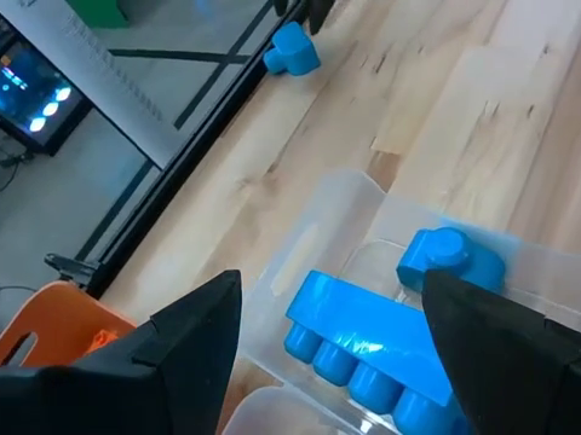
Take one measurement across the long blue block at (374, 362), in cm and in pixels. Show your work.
True span ≈ 5.8 cm
Opposite edges: (352, 397), (411, 308)
Span in pixels = sqrt((411 - 352)^2 + (397 - 308)^2) = 107 px
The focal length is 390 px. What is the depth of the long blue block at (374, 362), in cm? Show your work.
Depth = focal length * true span / span in pixels = 390 * 5.8 / 107 = 21.1 cm
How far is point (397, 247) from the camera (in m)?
0.312
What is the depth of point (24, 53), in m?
2.227
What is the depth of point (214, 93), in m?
2.012
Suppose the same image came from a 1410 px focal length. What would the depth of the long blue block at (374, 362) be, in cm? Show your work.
Depth = focal length * true span / span in pixels = 1410 * 5.8 / 107 = 76.4 cm
